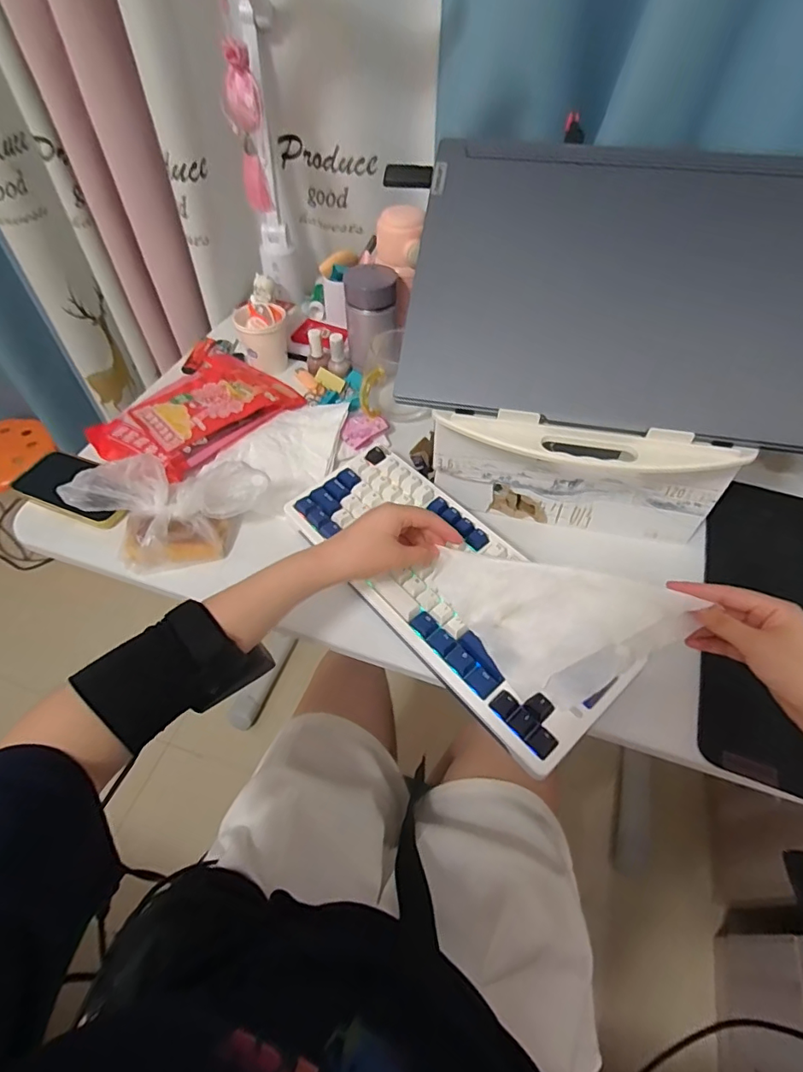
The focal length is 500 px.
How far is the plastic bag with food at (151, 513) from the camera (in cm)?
51.8
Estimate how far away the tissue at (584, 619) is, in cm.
41.7
